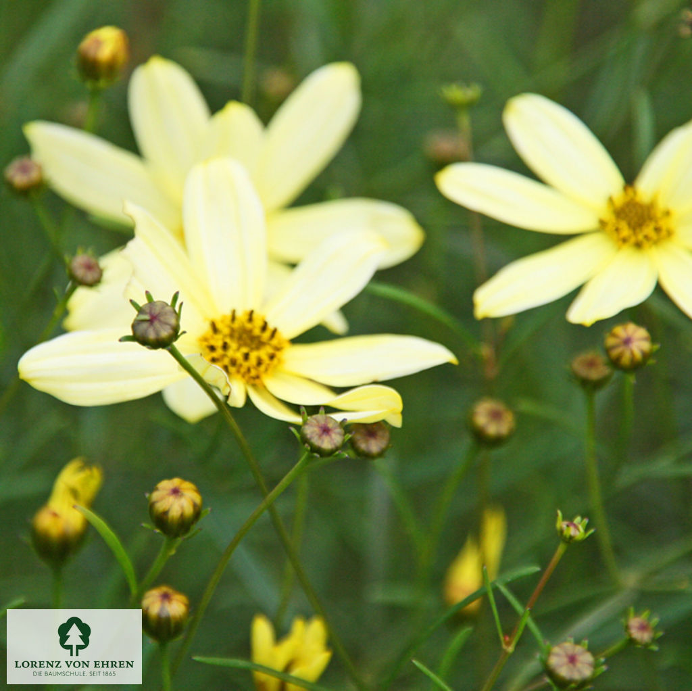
Prompt: Hey, how wide's the blurred yellow flower near (476, 560)? Use cm. Digits only.
Response: 0.5

Prompt: how wide the green stem near (597, 492) is? Use cm. Digits only.
Response: 0.1

Prompt: Camera-wise, the yellow daisy-like flower near (236, 318) or the blurred yellow flower near (476, 560), which is closer?
Response: yellow daisy-like flower

Prompt: What is the maximum extent of the creamy white petal near (363, 358)? Use cm. Digits only.
Response: 1.7

Prompt: Which of the two, the blurred yellow flower near (476, 560) or the yellow daisy-like flower near (236, 318), is bigger when measured along its longest axis?
Response: yellow daisy-like flower

Prompt: the depth at the creamy white petal near (363, 358)? Use cm. Digits only.
Response: 12.9

